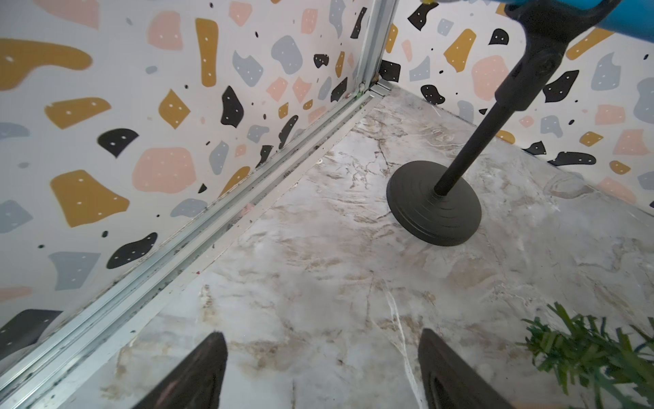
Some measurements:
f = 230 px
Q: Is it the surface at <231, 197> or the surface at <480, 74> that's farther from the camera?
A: The surface at <480, 74>.
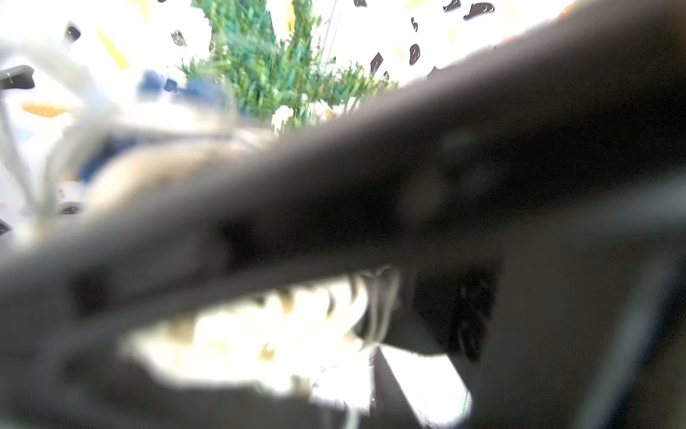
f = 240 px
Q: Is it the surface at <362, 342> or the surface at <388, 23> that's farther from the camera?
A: The surface at <388, 23>.
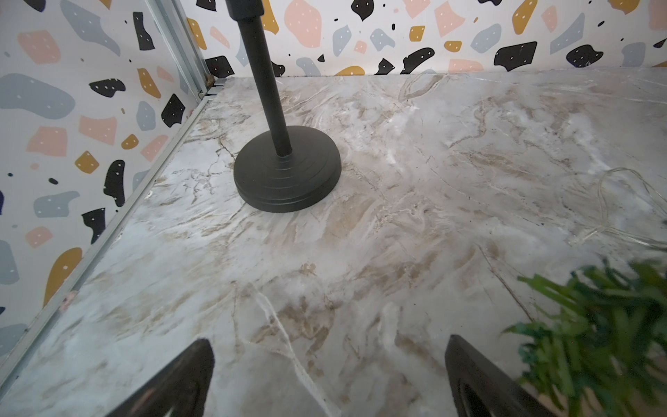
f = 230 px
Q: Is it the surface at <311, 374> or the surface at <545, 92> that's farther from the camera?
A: The surface at <545, 92>.
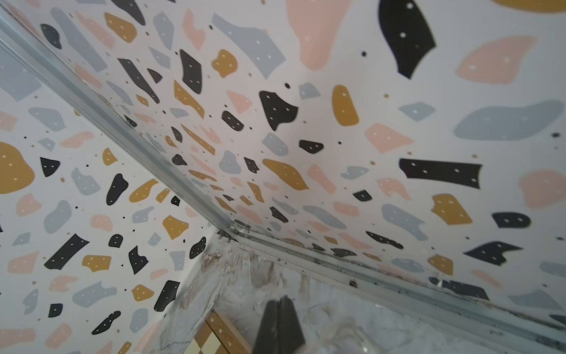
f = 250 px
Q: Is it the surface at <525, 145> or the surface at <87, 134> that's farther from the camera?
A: The surface at <87, 134>.
